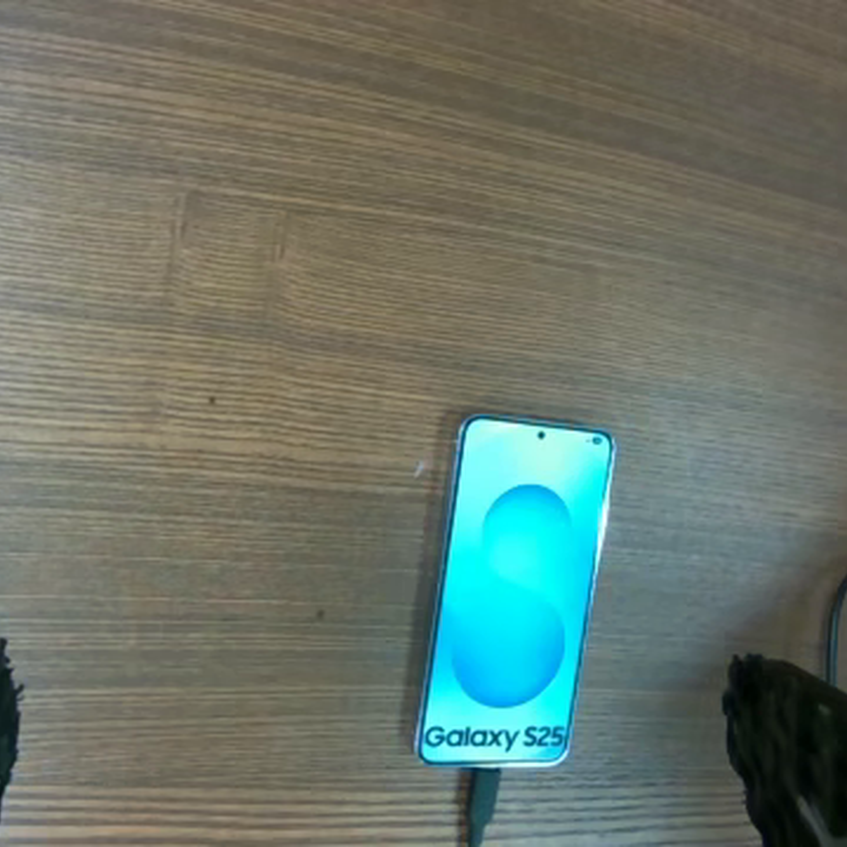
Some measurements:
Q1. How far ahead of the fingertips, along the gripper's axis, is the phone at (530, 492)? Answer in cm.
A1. Roughly 19.8 centimeters

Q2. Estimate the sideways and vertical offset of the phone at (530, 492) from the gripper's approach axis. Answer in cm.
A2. 5.9 centimeters right, then 9.0 centimeters down

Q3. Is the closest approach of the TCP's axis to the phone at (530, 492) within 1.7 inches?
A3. No

